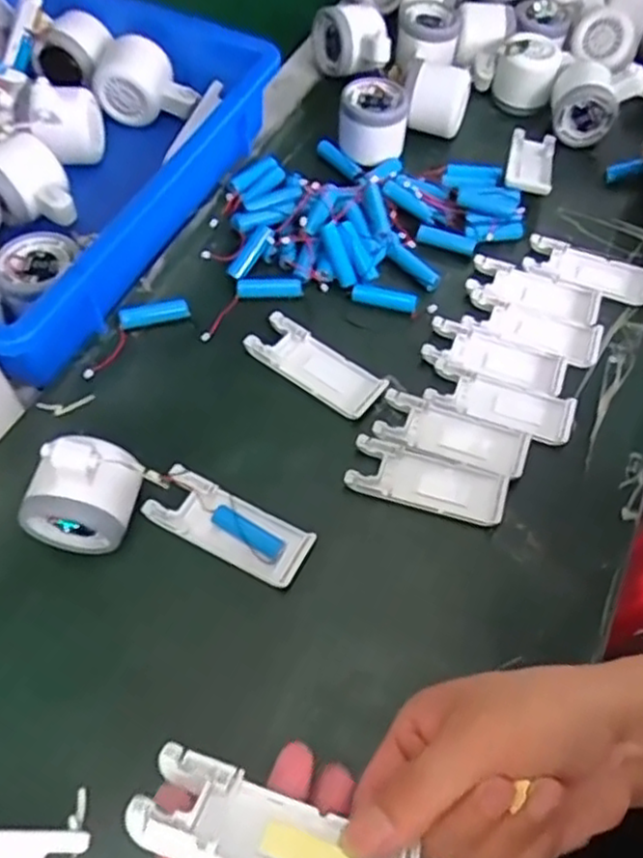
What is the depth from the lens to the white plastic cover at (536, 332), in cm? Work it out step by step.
Edges: (485, 321), (599, 349)
True size parallel to the image plane ≈ 9.1 cm
Apparent size = √((599 − 485)² + (349 − 321)²) = 117 px
Focal length ≈ 700 px
Depth = focal length × true size / apparent size = 700 × 9.1 / 117 = 54.4 cm
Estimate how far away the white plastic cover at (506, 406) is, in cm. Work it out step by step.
Edges: (451, 395), (573, 425)
True size parallel to the image plane ≈ 8.9 cm
Apparent size = √((573 − 451)² + (425 − 395)²) = 126 px
Depth = focal length × true size / apparent size = 700 × 8.9 / 126 = 49.4 cm
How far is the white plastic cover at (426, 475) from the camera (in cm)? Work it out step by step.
Edges: (345, 471), (502, 517)
True size parallel to the image plane ≈ 10.9 cm
Apparent size = √((502 − 345)² + (517 − 471)²) = 164 px
Depth = focal length × true size / apparent size = 700 × 10.9 / 164 = 46.5 cm
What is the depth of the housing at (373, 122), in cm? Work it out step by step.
Edges: (373, 76), (373, 167)
True size parallel to the image plane ≈ 8.1 cm
Apparent size = 167 − 76 = 91 px
Depth = focal length × true size / apparent size = 700 × 8.1 / 91 = 62.3 cm
